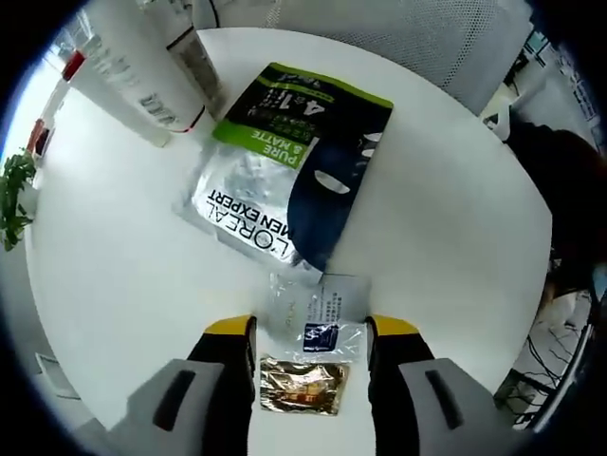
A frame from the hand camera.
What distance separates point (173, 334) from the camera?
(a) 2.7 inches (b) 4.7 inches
b
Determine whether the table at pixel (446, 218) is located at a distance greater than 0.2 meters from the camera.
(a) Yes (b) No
b
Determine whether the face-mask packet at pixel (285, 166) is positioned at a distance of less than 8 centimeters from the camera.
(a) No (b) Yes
a
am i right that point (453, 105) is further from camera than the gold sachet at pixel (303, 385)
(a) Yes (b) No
a
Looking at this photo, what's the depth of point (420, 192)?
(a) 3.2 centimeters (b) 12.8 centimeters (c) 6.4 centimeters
b
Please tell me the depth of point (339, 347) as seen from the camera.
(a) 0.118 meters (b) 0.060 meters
a
